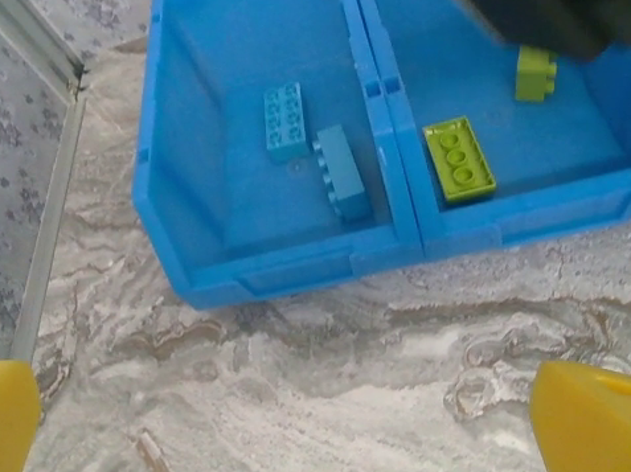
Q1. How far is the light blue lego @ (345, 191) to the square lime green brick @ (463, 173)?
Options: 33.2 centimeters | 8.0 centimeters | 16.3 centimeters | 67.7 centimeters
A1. 8.0 centimeters

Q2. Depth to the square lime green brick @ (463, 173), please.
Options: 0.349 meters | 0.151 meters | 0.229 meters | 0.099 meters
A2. 0.349 meters

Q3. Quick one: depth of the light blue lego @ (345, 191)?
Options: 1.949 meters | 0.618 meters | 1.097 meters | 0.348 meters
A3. 0.348 meters

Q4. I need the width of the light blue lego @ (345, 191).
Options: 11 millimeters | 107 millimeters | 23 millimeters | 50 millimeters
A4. 23 millimeters

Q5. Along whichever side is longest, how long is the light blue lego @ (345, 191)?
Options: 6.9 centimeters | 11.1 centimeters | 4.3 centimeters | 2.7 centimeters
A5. 6.9 centimeters

